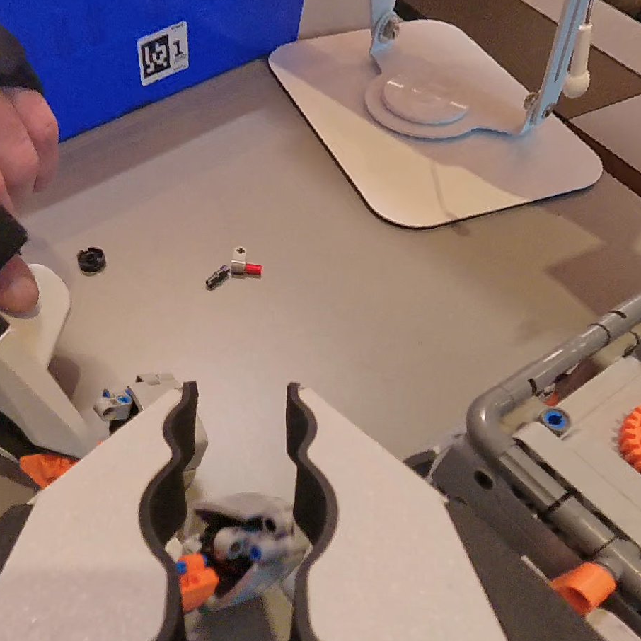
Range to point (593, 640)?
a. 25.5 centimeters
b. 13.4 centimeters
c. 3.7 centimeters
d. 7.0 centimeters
d. 7.0 centimeters
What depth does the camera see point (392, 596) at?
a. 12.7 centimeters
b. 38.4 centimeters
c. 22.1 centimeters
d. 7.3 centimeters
d. 7.3 centimeters
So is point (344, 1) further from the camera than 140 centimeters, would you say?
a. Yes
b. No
b. No
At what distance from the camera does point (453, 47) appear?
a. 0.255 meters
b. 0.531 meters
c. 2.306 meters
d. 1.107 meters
b. 0.531 meters
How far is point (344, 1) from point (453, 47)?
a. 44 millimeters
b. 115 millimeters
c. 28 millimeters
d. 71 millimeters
b. 115 millimeters
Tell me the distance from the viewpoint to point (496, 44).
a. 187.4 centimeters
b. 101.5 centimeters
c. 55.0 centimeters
c. 55.0 centimeters
